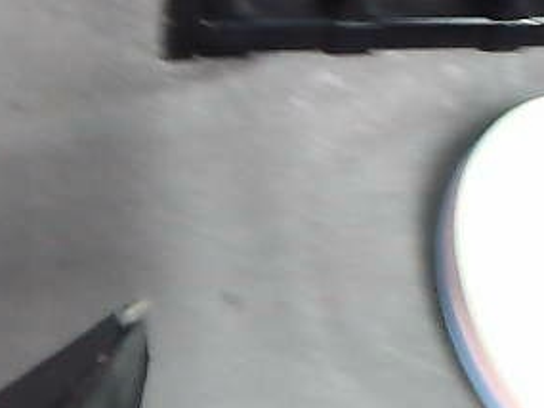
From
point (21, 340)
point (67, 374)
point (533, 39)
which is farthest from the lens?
point (533, 39)

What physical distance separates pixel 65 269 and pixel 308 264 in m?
0.101

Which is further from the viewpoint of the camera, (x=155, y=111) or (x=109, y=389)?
(x=155, y=111)

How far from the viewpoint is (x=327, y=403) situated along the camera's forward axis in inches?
14.44

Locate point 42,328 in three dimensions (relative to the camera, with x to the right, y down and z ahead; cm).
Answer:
(-8.8, 4.7, 35.3)

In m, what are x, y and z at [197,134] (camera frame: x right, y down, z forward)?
(-0.034, -0.032, 0.400)

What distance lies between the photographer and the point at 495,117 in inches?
17.48

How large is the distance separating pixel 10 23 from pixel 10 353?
149 millimetres

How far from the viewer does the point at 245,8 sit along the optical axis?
0.408 meters

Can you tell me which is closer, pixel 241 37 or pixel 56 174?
pixel 56 174

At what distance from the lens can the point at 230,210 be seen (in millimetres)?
389

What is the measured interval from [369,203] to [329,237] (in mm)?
28

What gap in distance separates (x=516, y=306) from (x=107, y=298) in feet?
0.602

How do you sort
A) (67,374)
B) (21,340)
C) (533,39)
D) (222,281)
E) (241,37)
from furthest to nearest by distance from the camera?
(533,39) → (241,37) → (222,281) → (21,340) → (67,374)

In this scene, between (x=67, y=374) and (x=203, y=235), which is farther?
(x=203, y=235)

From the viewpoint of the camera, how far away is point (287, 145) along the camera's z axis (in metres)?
0.408

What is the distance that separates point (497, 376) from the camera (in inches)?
15.05

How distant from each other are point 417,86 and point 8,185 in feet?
0.661

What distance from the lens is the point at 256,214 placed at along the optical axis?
15.41 inches

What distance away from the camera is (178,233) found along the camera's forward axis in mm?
380

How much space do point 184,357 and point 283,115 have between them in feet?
0.404

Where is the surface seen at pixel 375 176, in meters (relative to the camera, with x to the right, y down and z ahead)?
(0.049, -0.013, 0.413)

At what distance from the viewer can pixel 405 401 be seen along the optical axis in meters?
0.374
